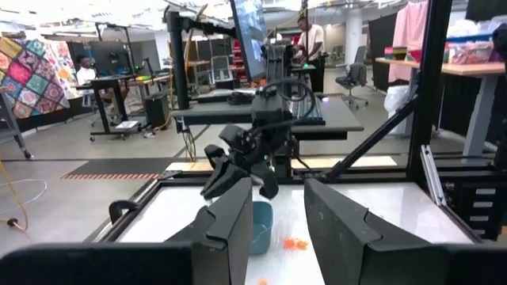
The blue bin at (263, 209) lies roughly 17.6 in from the fingertips.
